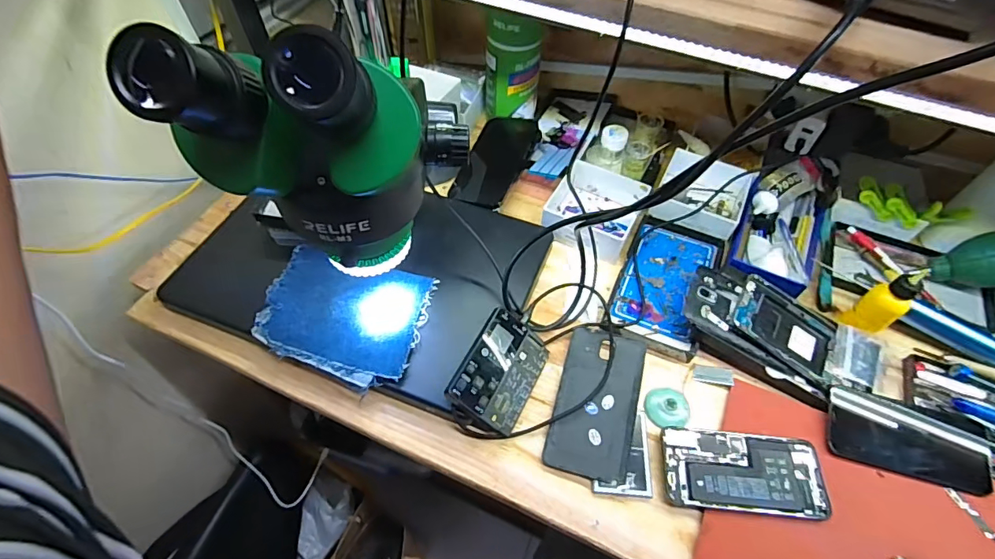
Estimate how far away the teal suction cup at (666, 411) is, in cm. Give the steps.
Opposite edges: (643, 409), (690, 409)
Actual size across the view ≈ 4.6 cm
Size in the image = 690 - 643 = 47 px
Focal length ≈ 470 px
Depth = focal length · actual size / size in the image = 470 · 4.6 / 47 = 46.0 cm
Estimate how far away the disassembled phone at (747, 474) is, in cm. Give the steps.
Opposite edges: (664, 466), (824, 482)
Actual size across the view ≈ 14.6 cm
Size in the image = √((824 - 664)² + (482 - 466)²) = 161 px
Depth = focal length · actual size / size in the image = 470 · 14.6 / 161 = 42.6 cm
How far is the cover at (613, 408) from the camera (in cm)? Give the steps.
Opposite edges: (619, 335), (586, 480)
Actual size across the view ≈ 14.6 cm
Size in the image = √((619 - 586)² + (480 - 335)²) = 149 px
Depth = focal length · actual size / size in the image = 470 · 14.6 / 149 = 46.1 cm
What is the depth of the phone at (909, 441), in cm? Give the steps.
Opposite edges: (826, 419), (992, 468)
Actual size across the view ≈ 16.0 cm
Size in the image = √((992 - 826)² + (468 - 419)²) = 173 px
Depth = focal length · actual size / size in the image = 470 · 16.0 / 173 = 43.5 cm
